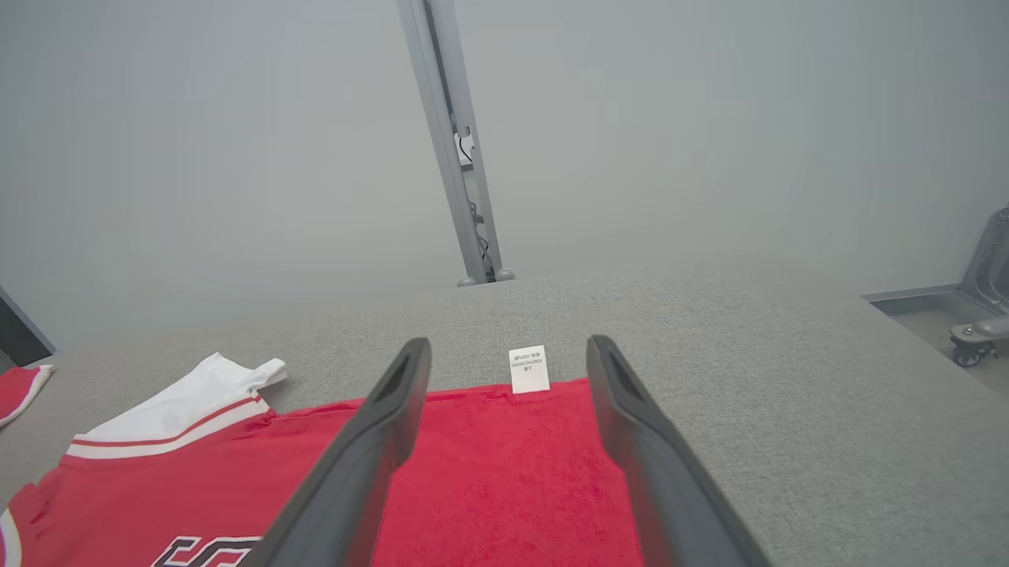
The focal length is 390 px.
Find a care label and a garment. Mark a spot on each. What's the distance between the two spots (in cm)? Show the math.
Care label: pixel (526, 359), depth ≈ 26.6 cm
Garment: pixel (166, 491), depth ≈ 24.4 cm
Difference in the image plane ≈ 24.8 cm
Depth difference = 26.6 - 24.4 = 2.2 cm
Straight-line distance = √(difference in the image plane² + depth difference²) = √(24.8² + 2.2²) = 24.9 cm
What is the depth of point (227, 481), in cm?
24.2
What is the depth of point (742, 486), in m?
0.20
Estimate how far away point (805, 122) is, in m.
0.60
